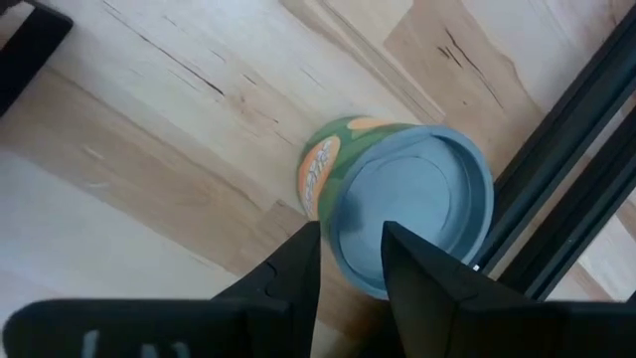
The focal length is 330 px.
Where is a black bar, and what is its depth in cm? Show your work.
Location: (566, 149)
Opposite edges: (540, 124), (580, 156)
Span in pixels = sqrt((580 - 540)^2 + (156 - 124)^2) = 51 px
Real span ≈ 3.1 cm
Depth = focal length * real span / span in pixels = 330 * 3.1 / 51 = 20.1 cm
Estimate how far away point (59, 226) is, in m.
0.130
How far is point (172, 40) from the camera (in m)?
0.129
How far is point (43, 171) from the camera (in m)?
0.125
